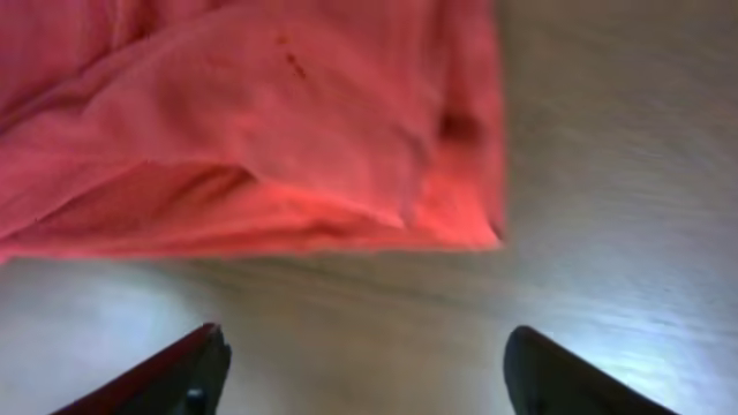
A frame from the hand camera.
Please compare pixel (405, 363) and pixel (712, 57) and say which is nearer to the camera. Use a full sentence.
Pixel (405, 363) and pixel (712, 57) differ in depth, and the closer of them is pixel (712, 57).
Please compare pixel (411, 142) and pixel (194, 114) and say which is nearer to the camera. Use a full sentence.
Pixel (411, 142) and pixel (194, 114) differ in depth, and the closer of them is pixel (411, 142).
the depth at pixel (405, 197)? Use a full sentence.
Measured from the camera, pixel (405, 197) is 163 millimeters away.
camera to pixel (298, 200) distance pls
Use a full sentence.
Looking through the camera, pixel (298, 200) is about 177 millimeters away.
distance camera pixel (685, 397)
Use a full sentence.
The distance between the lens and pixel (685, 397) is 154 millimeters.
